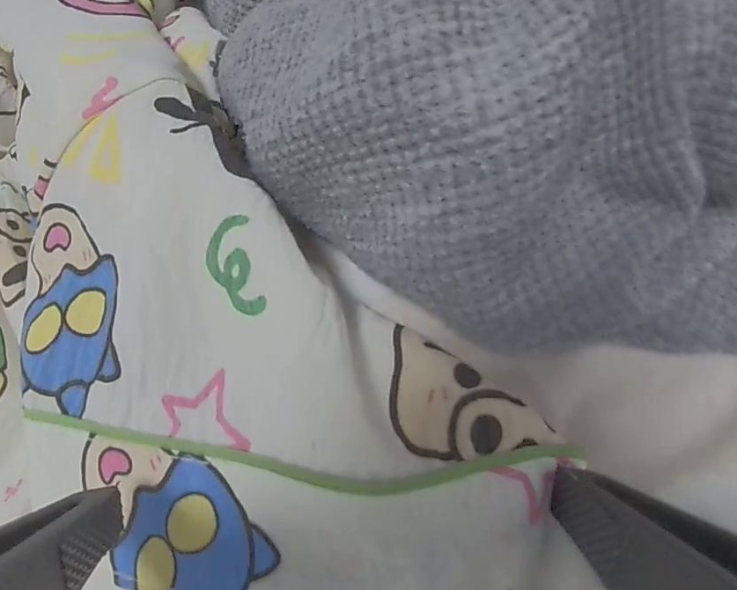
Along the viewing direction, how far away is the spot at [343, 403] in millimetres?
~87 mm
What distance is the spot at [289, 126] from the camera at in millimetres?
~80 mm
does the camera sit more than 180 mm from the spot at [462, 334]
Reply YES or NO.
NO
How far away does the spot at [509, 340] sit from the point where this was shot in millimetres?
~85 mm
I want to know how far the spot at [526, 239] is from the camera. (in millimetres)
~71 mm
